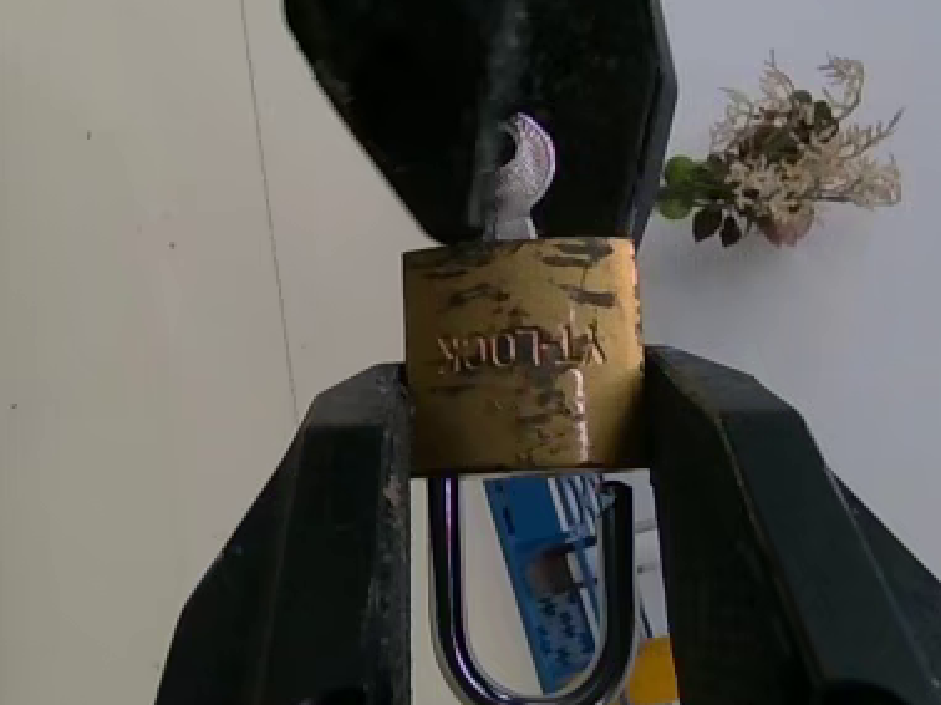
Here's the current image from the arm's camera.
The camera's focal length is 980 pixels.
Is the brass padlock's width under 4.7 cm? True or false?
true
